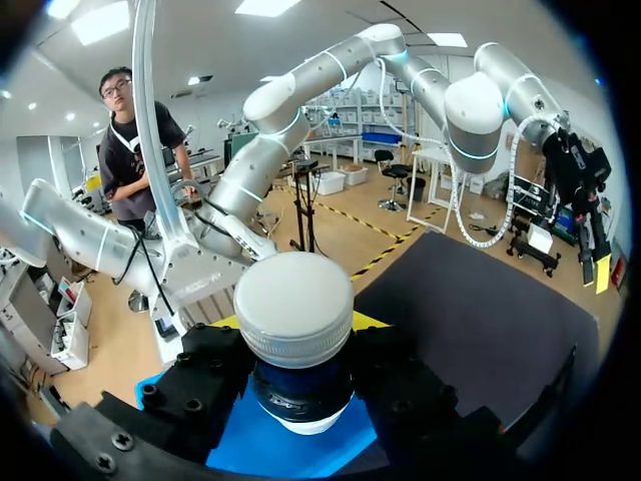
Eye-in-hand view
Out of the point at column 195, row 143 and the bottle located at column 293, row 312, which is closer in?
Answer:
Closer: the bottle located at column 293, row 312
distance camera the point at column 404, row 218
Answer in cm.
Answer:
Roughly 207.4 cm from the viewpoint.
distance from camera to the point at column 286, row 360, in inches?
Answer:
Roughly 2.6 in from the viewpoint.
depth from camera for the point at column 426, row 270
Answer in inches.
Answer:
It's 14.6 in away.
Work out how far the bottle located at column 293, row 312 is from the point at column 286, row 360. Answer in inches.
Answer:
I'd say 0.8 in.
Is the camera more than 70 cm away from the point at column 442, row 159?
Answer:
yes
